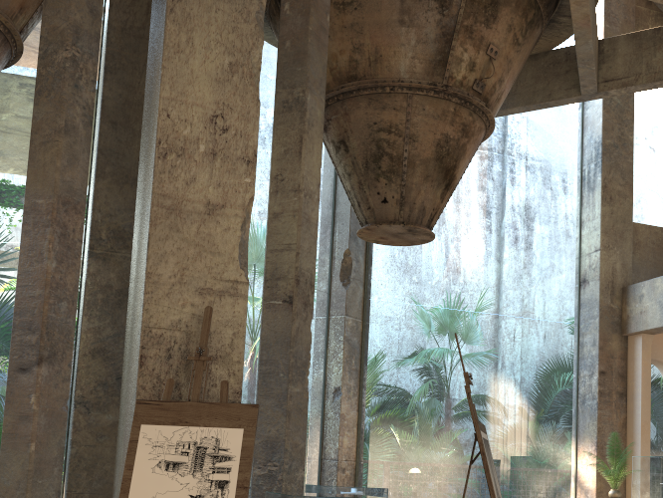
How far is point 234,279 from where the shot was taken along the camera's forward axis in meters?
5.49

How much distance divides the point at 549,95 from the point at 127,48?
4.86 metres

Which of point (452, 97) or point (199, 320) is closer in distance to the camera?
point (199, 320)

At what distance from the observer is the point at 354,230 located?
1186cm

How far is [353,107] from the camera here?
8.88 m

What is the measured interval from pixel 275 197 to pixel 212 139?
5.86ft

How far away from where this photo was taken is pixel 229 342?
212 inches

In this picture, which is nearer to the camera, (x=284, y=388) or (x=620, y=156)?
(x=284, y=388)

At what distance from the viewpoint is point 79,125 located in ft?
22.9

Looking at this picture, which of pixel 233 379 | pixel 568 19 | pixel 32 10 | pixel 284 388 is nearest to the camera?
pixel 233 379

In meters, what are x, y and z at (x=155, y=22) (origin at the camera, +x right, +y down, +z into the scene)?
(-1.20, -1.54, 6.40)

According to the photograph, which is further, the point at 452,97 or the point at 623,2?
the point at 623,2

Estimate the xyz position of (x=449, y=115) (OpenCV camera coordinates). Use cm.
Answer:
(117, -131, 882)

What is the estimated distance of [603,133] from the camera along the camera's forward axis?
13.1m

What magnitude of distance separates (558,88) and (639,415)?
472 cm

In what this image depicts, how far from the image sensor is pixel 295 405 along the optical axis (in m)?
6.94

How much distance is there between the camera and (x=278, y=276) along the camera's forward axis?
7198 mm

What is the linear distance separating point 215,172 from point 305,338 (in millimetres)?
2020

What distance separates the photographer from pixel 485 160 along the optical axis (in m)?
56.2

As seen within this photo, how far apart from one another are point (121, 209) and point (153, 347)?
394 centimetres

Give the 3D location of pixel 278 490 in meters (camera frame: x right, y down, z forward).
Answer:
(-0.42, 1.89, 6.72)

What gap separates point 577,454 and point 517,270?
42975mm

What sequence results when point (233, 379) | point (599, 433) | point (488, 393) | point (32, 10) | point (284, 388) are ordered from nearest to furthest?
point (233, 379), point (284, 388), point (32, 10), point (599, 433), point (488, 393)
